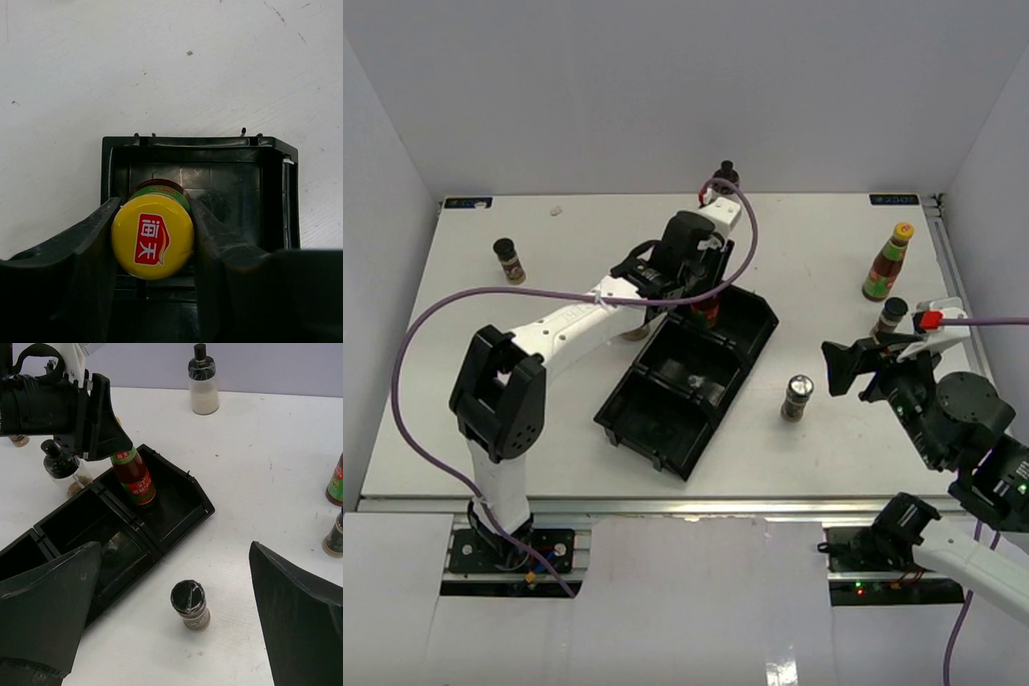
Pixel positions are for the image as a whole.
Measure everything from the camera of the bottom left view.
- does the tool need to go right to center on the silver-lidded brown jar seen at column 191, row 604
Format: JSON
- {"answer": true}
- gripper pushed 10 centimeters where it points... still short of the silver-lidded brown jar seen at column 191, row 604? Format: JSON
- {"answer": false}
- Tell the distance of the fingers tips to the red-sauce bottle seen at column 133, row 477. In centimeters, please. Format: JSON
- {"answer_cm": 32.9}
